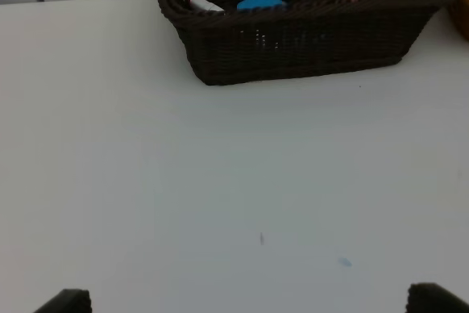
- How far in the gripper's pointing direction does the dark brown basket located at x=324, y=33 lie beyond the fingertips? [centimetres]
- 38.3 centimetres more.
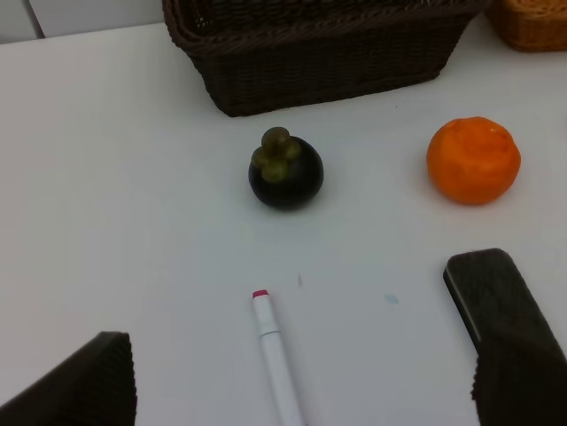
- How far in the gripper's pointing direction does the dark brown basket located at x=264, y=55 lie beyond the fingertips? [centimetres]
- 36.2 centimetres more.
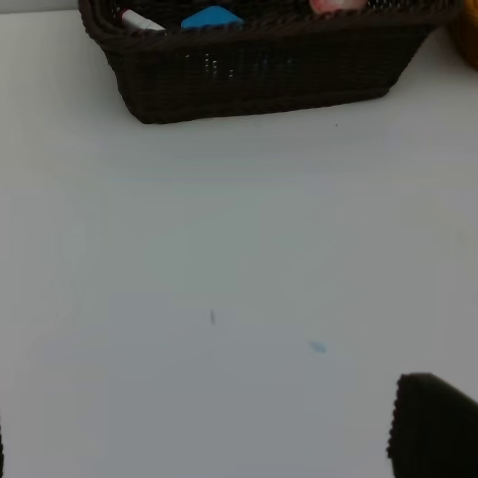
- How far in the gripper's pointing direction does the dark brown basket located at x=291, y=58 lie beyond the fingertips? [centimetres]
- 38.4 centimetres more.
